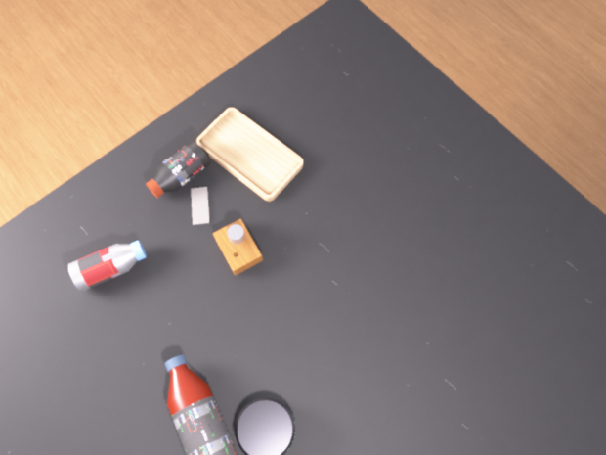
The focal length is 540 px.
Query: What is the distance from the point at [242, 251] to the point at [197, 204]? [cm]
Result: About 12.5 centimetres
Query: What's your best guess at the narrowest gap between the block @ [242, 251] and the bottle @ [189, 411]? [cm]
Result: About 14.5 centimetres
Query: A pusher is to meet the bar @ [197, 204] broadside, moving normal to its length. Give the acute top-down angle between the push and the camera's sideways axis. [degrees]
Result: About 9 degrees
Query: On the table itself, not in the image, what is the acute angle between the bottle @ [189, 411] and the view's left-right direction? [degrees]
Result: About 64 degrees
